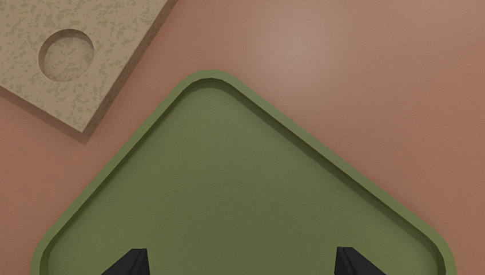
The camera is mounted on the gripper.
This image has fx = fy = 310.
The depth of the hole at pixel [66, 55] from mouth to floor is 0.6 centimetres.
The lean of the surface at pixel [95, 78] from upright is 90 deg.
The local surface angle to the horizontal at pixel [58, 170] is 0 deg.
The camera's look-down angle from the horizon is 79 deg.
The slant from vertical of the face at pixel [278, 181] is 90 deg.
